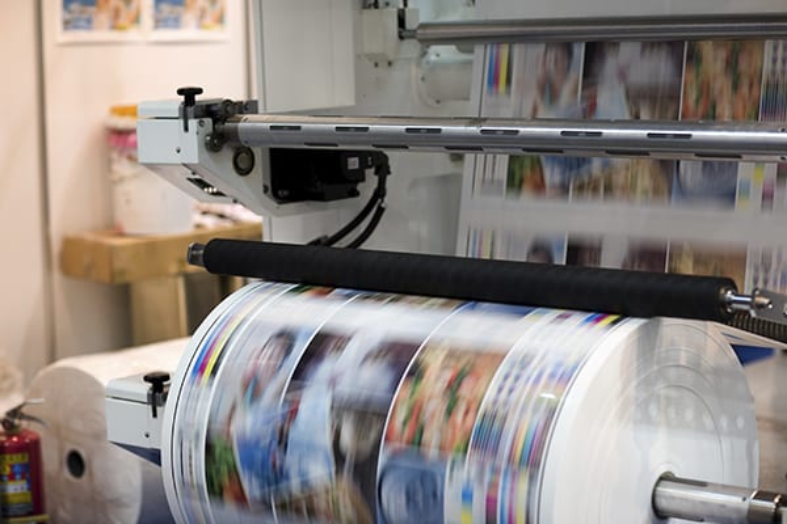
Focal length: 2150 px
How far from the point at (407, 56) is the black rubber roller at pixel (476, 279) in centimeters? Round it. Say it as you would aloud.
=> forty-seven centimetres
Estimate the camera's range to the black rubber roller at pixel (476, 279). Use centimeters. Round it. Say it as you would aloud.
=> one hundred sixty-seven centimetres
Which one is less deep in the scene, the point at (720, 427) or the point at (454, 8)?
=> the point at (720, 427)
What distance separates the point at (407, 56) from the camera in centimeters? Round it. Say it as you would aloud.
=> two hundred eight centimetres
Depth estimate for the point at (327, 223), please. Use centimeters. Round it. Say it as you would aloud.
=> two hundred four centimetres
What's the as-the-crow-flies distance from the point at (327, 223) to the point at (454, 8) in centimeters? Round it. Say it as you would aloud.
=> twenty-six centimetres
